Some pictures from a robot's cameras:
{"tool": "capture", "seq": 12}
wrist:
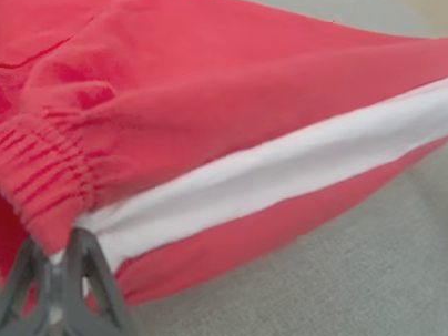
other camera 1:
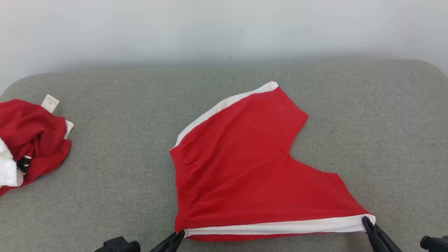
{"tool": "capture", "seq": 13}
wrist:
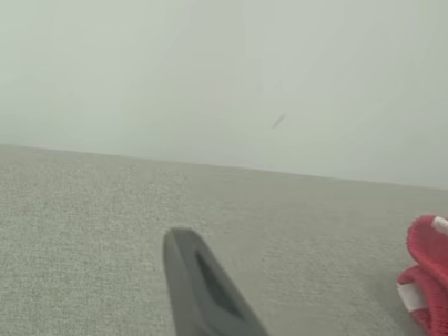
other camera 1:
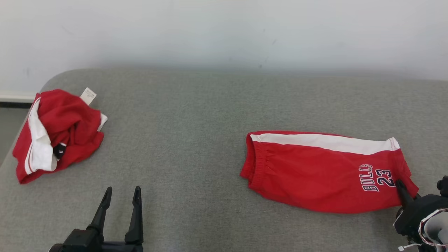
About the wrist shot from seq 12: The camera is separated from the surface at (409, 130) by two hundred twenty-two millimetres.
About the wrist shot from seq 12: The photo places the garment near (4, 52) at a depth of two hundred four millimetres.
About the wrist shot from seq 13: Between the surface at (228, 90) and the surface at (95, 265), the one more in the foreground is the surface at (95, 265).
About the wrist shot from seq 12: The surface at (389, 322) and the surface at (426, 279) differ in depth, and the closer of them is the surface at (389, 322).
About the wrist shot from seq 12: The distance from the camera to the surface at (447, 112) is two hundred forty-one millimetres.
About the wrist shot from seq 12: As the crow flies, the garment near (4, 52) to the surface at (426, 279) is two hundred thirty-five millimetres.
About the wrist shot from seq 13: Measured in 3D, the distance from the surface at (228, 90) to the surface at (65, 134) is one hundred eighty-eight millimetres.
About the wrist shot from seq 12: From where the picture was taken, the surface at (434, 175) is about three hundred ninety-eight millimetres away.
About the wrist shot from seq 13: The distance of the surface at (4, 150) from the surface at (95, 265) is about one hundred eighty-one millimetres.
